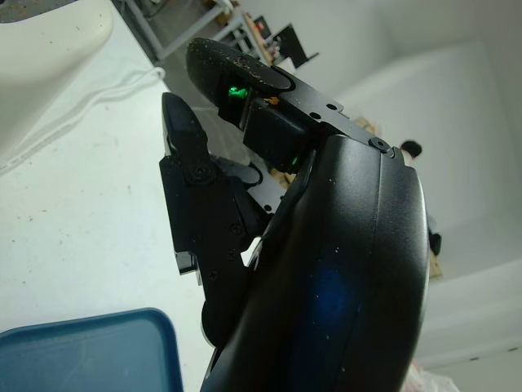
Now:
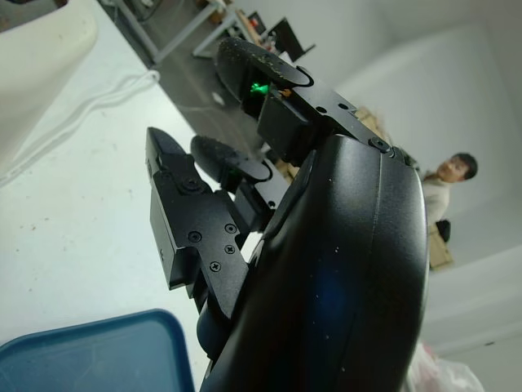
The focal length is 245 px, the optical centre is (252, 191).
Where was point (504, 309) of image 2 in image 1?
[490, 325]
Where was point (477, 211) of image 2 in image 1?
[469, 227]
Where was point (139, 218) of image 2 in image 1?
[136, 215]
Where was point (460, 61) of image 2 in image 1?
[460, 78]
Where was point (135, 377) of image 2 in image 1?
[125, 376]
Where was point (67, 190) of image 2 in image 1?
[66, 182]
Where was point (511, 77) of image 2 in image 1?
[509, 97]
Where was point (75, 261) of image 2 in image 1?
[70, 255]
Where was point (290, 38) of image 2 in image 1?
[295, 45]
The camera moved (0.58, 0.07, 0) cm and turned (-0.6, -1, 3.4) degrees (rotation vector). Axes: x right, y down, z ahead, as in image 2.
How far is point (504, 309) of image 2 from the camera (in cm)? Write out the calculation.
Match in image 1: (490, 325)
Lens distortion: too large to triangulate
Depth by eye: about 235.4 cm
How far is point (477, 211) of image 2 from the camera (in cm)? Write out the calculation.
Match in image 1: (469, 227)
Lens distortion: small
Corrected for the turn = (469, 227) rotated by (0.6, 1, -3.4) degrees = (478, 212)
Parallax in x = 478 - 477 = 1 px, too small to triangulate
Depth by eye: about 268.2 cm
